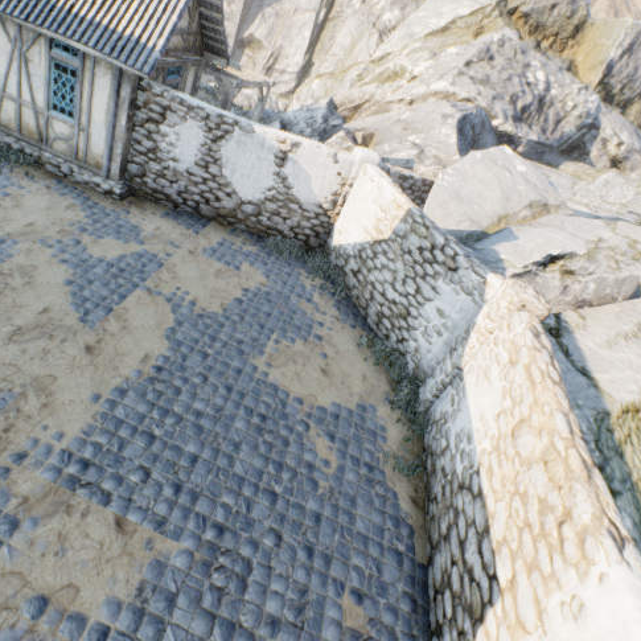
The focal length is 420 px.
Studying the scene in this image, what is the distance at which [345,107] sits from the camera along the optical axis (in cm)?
2126

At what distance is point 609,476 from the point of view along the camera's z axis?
6.51m

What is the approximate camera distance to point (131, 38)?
852 cm

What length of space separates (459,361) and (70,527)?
21.7 feet

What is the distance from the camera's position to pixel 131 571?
16.5 ft

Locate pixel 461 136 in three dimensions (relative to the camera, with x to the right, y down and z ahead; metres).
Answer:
(5.35, -7.08, 16.11)

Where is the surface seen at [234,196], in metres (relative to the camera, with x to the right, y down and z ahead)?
(-2.43, -3.50, 11.40)

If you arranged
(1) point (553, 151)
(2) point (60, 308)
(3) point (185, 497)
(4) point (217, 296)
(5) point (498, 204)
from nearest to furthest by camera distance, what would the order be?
(3) point (185, 497) → (2) point (60, 308) → (4) point (217, 296) → (5) point (498, 204) → (1) point (553, 151)

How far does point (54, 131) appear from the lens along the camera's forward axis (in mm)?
10003

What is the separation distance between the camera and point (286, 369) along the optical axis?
8.52 metres

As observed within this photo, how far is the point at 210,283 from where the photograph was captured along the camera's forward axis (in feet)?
31.5

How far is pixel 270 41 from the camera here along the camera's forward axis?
117ft

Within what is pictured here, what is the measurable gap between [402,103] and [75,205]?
14545mm

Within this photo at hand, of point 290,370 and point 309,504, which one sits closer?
point 309,504

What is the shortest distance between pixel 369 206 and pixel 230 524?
7957 mm

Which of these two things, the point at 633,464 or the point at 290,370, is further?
the point at 290,370

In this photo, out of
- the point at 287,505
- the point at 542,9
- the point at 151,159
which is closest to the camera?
the point at 287,505

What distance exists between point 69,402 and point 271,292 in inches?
205

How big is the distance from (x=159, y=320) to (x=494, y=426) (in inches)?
239

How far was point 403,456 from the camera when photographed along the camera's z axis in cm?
809

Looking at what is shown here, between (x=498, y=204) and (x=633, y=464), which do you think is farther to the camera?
(x=498, y=204)

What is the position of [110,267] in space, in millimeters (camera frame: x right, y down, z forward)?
(-4519, -1146, 8633)

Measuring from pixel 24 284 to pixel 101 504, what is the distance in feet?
14.7
